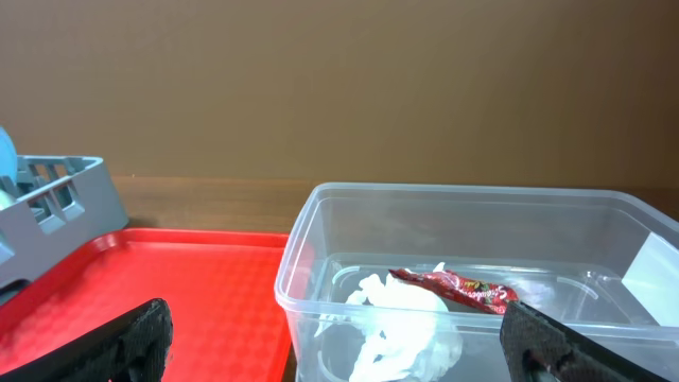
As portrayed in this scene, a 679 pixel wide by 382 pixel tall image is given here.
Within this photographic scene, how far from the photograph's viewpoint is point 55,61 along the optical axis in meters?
0.597

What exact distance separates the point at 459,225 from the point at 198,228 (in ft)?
1.158

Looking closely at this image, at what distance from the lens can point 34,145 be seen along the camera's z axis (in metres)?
0.680

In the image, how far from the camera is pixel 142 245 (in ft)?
1.478

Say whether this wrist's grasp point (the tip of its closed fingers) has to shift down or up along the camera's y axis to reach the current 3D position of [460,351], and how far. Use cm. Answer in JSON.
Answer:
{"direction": "down", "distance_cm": 6.8}

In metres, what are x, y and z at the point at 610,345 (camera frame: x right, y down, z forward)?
(0.157, 0.089, 0.195)

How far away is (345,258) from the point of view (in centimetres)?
39.9

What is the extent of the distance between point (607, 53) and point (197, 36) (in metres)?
0.616

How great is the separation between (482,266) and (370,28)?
371 mm

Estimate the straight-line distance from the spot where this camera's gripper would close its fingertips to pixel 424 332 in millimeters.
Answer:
141

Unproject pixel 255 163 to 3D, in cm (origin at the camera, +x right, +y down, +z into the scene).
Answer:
(-15.0, -4.7, 63.6)

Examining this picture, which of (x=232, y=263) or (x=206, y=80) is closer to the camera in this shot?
(x=232, y=263)

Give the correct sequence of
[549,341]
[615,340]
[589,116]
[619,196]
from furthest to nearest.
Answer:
[589,116], [619,196], [615,340], [549,341]

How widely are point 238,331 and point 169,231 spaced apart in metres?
0.205

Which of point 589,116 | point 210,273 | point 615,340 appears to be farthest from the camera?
point 589,116

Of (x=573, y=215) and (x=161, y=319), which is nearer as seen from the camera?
(x=161, y=319)

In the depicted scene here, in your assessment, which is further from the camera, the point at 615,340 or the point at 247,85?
the point at 247,85

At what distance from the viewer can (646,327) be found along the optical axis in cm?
19.4

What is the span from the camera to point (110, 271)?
40.4 centimetres

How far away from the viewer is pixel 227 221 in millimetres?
509

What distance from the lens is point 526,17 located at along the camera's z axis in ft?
1.584

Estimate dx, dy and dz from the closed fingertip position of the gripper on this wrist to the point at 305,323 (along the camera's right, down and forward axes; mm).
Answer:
(-20, 52, 128)

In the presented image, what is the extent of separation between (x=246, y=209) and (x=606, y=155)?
0.581m

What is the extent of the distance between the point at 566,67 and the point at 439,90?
0.597 ft

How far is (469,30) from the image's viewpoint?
49.9cm

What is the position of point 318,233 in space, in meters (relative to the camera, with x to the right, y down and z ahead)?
(-0.018, 0.045, 0.347)

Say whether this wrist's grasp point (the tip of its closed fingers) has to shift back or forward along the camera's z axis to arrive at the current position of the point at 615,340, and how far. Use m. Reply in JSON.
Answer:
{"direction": "forward", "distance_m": 0.097}
